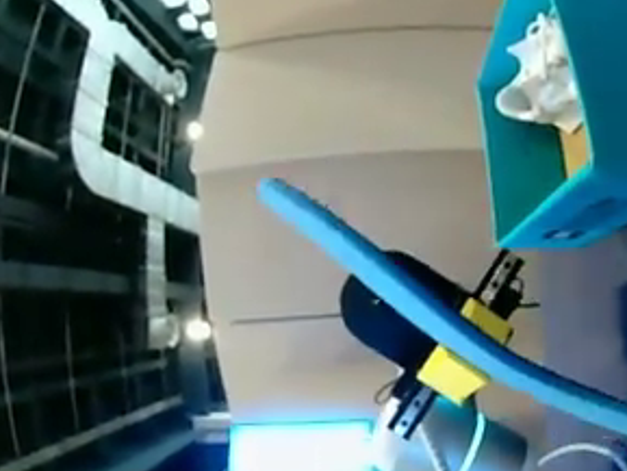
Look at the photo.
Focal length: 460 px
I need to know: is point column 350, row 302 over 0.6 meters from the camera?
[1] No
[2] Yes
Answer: [1]
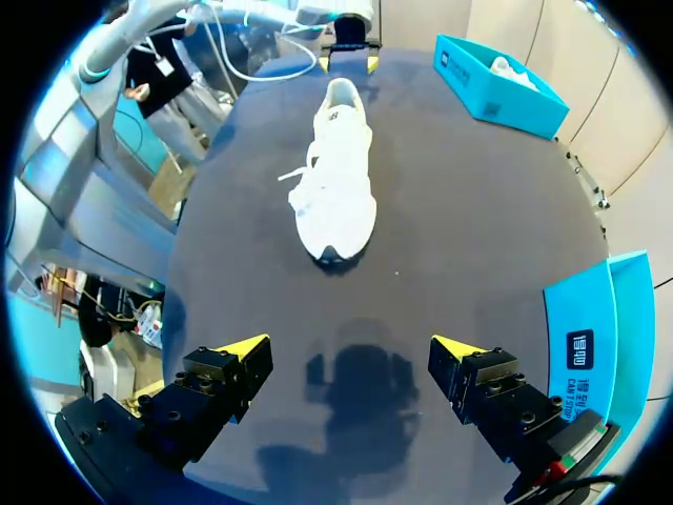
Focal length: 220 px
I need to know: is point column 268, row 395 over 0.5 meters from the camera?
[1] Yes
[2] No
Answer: [2]
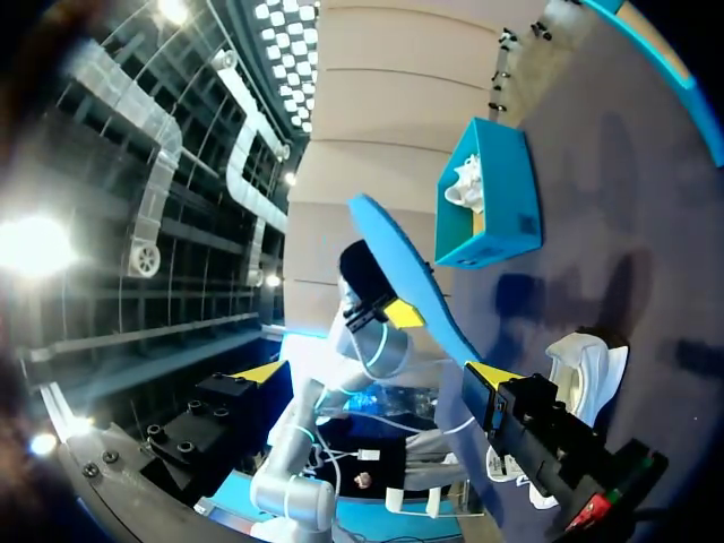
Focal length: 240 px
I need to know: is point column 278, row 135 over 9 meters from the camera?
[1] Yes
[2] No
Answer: [2]
